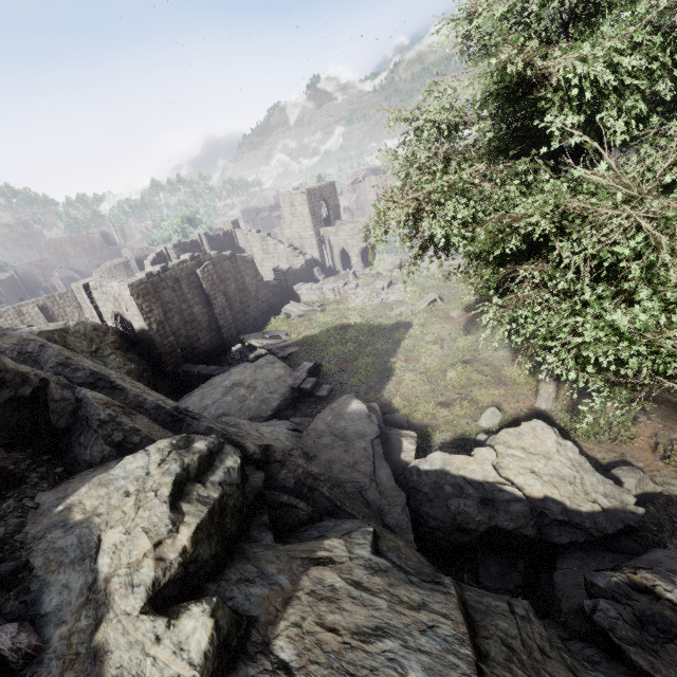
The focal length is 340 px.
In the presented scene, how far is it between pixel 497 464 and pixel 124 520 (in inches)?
335

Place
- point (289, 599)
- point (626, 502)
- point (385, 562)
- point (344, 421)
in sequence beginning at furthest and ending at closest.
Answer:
point (344, 421), point (626, 502), point (385, 562), point (289, 599)

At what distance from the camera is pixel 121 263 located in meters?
44.6

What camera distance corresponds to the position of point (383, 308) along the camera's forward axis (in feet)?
85.4

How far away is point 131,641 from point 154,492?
2007 mm

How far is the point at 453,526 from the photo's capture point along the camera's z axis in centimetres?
866

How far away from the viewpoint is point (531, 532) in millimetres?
7848

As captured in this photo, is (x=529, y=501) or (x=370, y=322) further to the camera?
(x=370, y=322)

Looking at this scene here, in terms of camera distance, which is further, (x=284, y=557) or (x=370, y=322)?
(x=370, y=322)

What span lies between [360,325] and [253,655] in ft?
65.9

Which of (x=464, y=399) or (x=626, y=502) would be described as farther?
(x=464, y=399)

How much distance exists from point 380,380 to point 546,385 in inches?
291

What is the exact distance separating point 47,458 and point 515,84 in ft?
38.2

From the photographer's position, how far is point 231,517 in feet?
18.2

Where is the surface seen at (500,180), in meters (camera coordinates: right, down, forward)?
(3.74, -3.65, 7.80)

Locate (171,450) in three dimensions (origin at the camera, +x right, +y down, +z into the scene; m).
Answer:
(-3.03, 2.03, 6.16)

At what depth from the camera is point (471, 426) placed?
510 inches

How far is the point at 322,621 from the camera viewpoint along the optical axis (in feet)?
12.7

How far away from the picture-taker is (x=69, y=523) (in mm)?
5039

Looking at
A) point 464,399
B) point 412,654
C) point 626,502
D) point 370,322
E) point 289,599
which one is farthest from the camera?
point 370,322

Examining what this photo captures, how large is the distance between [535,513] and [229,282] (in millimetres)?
24165

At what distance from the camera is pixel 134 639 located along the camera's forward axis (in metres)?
3.51

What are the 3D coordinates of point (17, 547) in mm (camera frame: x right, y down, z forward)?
(-4546, 2958, 4793)
